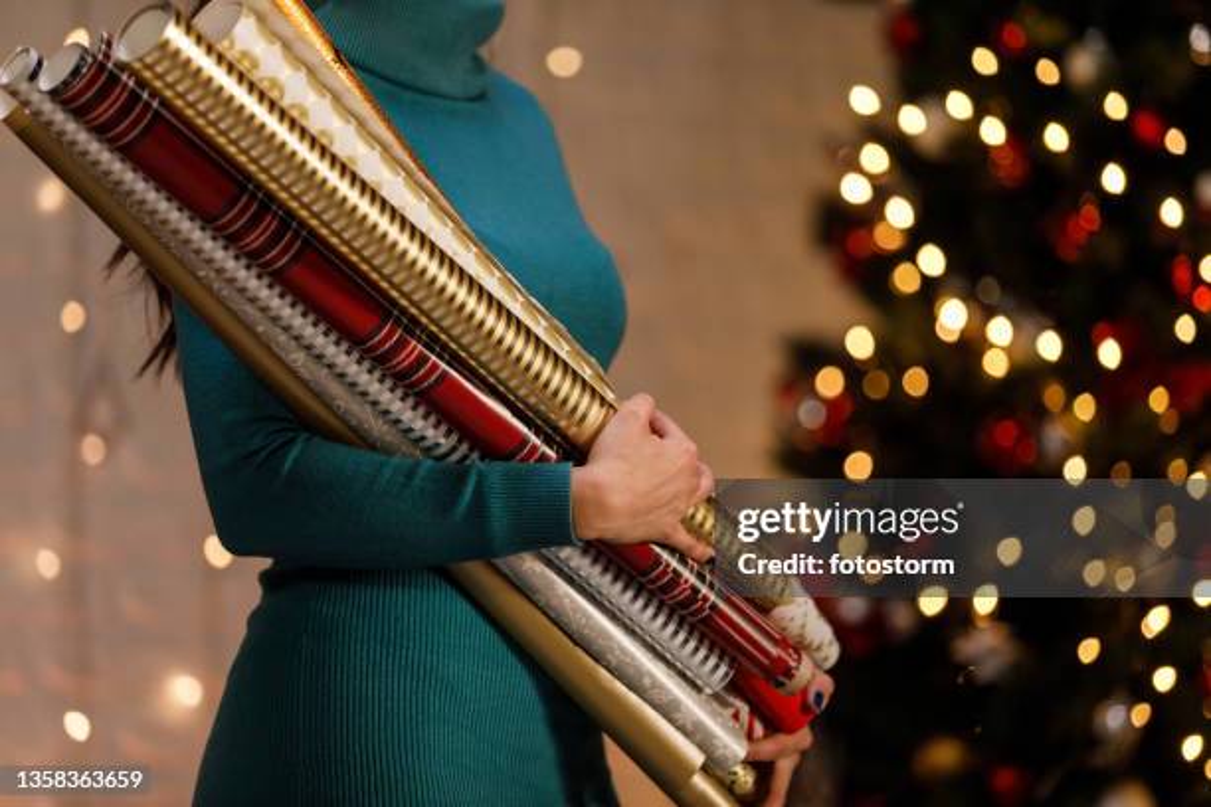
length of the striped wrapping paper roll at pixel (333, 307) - 0.6 m
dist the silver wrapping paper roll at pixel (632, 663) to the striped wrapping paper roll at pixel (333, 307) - 0.4 m
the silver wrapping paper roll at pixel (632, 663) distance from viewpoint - 1.6 m
